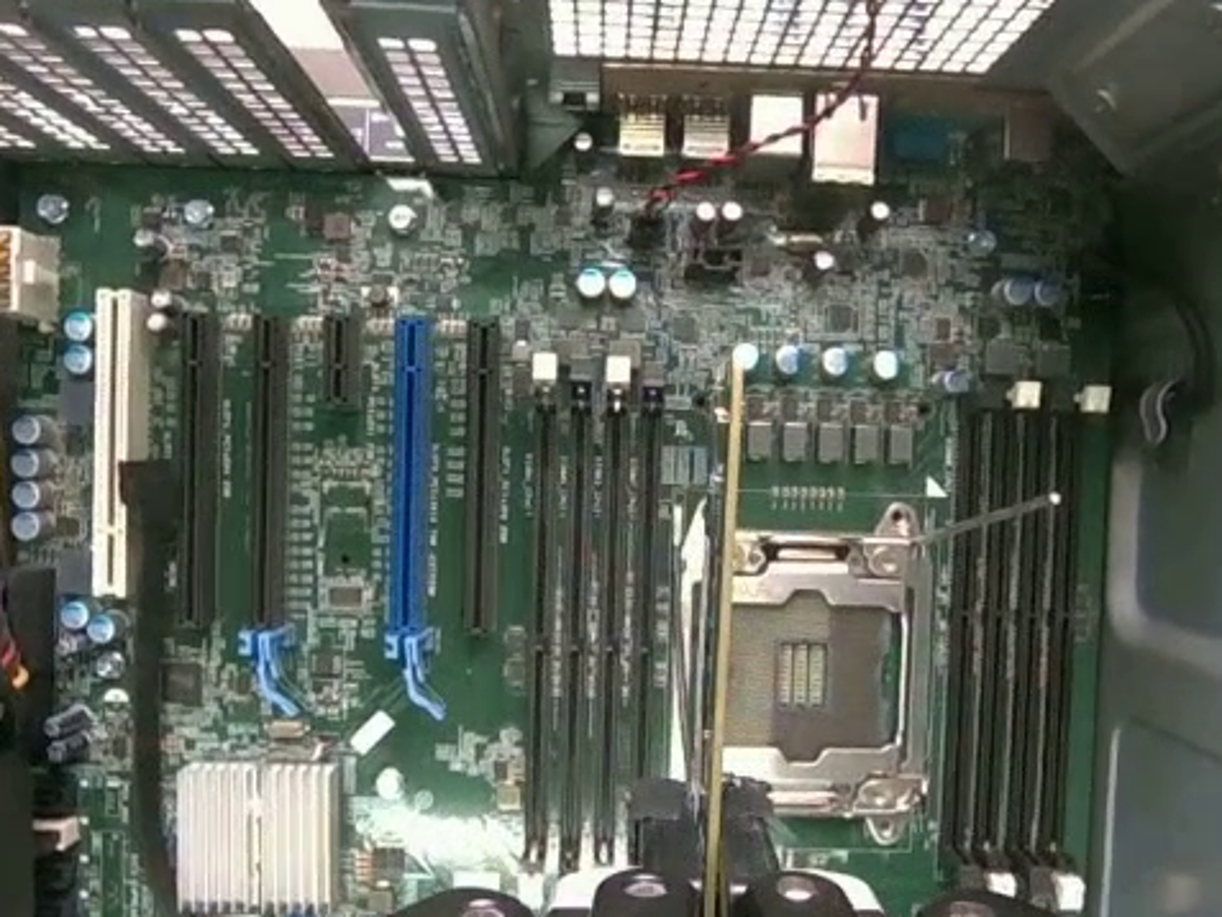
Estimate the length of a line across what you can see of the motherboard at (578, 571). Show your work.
Actual size ≈ 31.0 cm
Endpoints: (61, 599), (1100, 543)
Apparent size = √((1100 - 61)² + (599 - 543)²) = 1041 px
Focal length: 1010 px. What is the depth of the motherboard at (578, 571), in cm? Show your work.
Depth = focal length × actual size / apparent size = 1010 × 31.0 / 1041 = 30.1 cm
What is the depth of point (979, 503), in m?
0.299
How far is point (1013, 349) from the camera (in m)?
0.299
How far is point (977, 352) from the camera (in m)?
0.302
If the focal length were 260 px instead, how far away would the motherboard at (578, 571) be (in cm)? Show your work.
Depth = focal length × actual size / apparent size = 260 × 31.0 / 1041 = 7.7 cm
